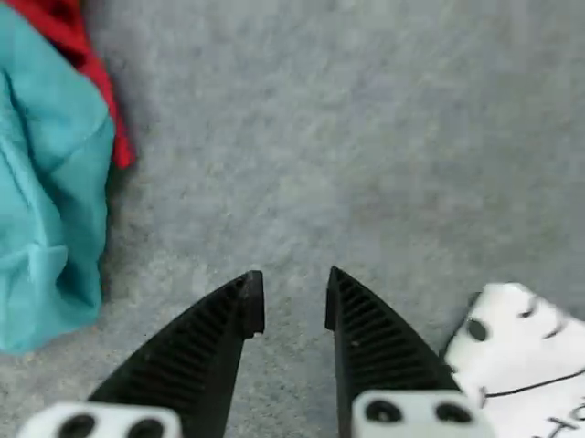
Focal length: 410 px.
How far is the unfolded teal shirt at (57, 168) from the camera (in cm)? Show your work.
Physical size ≈ 10.7 cm
Endpoints: (57, 51), (57, 335)
Size in the image = 335 − 51 = 284 px
Distance from the camera = focal length × physical size / size in the image = 410 × 10.7 / 284 = 15.4 cm
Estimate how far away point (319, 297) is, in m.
0.196
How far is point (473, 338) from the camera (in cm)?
20.8
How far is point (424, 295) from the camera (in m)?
0.199
